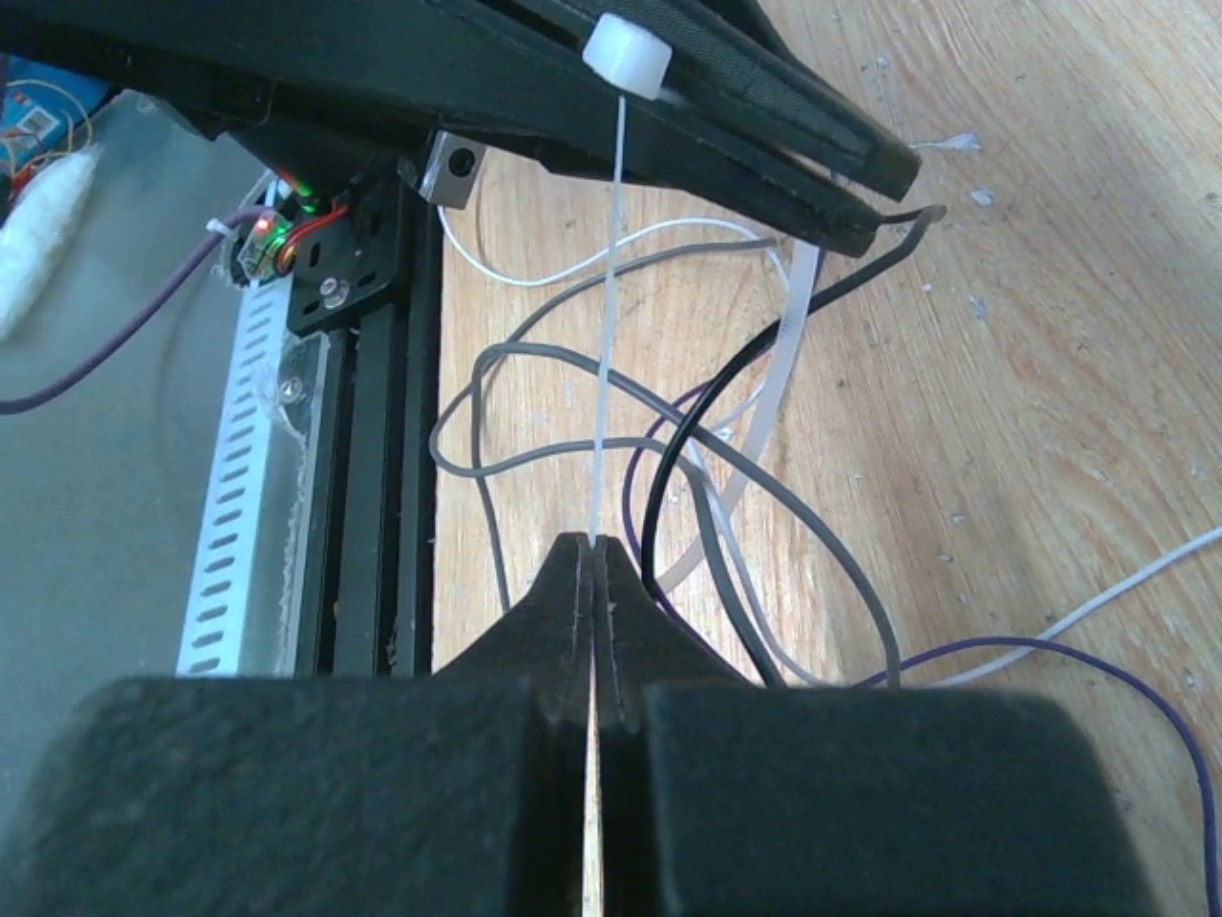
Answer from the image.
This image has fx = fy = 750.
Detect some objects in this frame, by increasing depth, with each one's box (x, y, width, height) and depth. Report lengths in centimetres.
- white cable: [689, 449, 142, 237], 22.6 cm
- white cable: [659, 241, 162, 351], 24.6 cm
- white perforated strip: [178, 279, 114, 397], 32.0 cm
- purple cable: [0, 206, 265, 210], 50.5 cm

